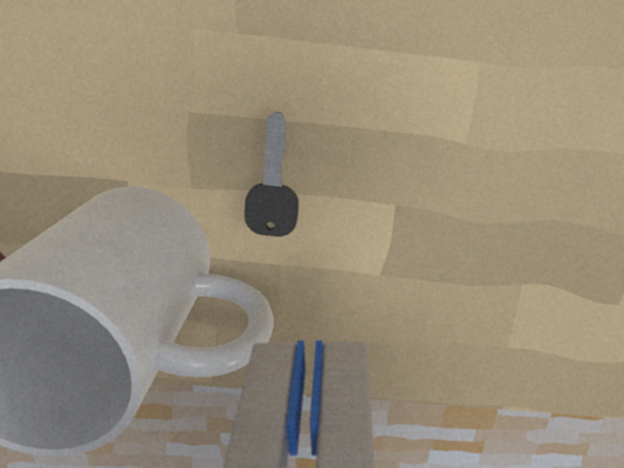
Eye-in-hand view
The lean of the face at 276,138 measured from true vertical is 90 degrees.
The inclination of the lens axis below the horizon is 68 degrees.
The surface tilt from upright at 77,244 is 0 degrees.
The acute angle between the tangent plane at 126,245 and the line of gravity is 0 degrees.
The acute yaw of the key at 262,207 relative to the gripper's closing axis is 83 degrees.
